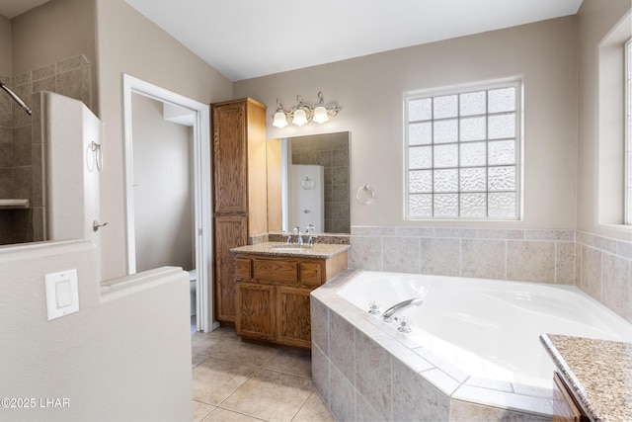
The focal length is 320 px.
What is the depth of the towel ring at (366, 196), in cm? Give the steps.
Edges: (365, 184), (365, 205)
True size ≈ 19.1 cm
Size in the image = 205 - 184 = 21 px
Distance from the camera = focal length * true size / size in the image = 320 * 19.1 / 21 = 291.0 cm
